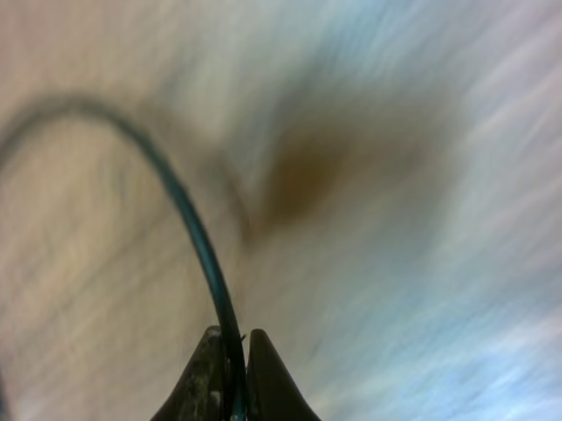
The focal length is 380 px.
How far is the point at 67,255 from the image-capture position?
0.468 feet

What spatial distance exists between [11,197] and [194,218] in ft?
0.25

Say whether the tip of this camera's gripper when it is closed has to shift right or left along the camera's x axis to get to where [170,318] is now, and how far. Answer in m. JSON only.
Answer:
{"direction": "left", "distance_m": 0.034}

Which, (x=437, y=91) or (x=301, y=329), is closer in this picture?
(x=437, y=91)

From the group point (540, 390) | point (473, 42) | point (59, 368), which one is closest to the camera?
point (473, 42)

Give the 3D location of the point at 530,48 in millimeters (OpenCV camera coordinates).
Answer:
(67, -44, 108)

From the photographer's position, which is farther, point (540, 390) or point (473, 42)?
point (540, 390)

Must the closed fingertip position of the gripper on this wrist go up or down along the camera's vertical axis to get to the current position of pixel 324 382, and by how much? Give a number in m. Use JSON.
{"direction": "down", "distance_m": 0.028}

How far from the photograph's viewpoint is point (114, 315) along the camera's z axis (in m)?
0.15

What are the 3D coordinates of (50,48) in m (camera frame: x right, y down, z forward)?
(-0.081, -0.057, 0.125)

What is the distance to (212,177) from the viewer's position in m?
0.13

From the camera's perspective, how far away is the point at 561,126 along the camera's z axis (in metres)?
0.11

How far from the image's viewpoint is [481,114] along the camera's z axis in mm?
113

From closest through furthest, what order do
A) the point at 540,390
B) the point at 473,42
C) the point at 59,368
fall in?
the point at 473,42, the point at 540,390, the point at 59,368

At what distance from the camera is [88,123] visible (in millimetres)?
129

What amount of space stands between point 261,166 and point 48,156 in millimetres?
81

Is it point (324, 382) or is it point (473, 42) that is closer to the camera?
point (473, 42)

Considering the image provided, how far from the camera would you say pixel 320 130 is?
12.0cm

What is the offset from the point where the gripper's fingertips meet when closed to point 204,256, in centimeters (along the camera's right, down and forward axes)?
(-1.9, -1.8, 4.0)

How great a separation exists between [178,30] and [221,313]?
0.10 meters

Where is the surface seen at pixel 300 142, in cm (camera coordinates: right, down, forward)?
(0.6, -2.2, 12.1)

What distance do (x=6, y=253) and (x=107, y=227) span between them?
0.166ft

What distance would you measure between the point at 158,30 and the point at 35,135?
2.42 inches

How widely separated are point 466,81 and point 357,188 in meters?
0.04

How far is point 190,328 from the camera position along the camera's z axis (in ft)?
0.47

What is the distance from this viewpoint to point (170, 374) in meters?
0.15

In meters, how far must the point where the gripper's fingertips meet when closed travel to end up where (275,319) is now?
0.04
